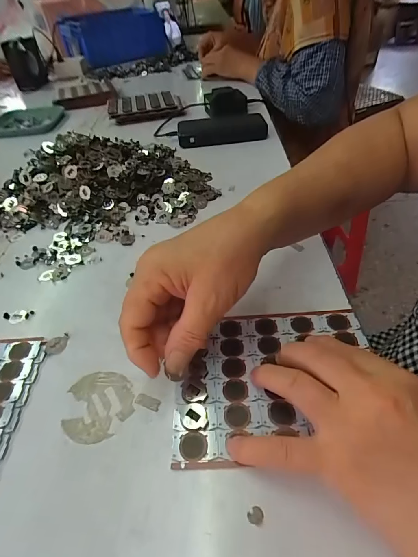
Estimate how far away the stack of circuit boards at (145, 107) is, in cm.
67.3
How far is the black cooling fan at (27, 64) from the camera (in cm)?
86.4
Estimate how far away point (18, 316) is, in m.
0.293
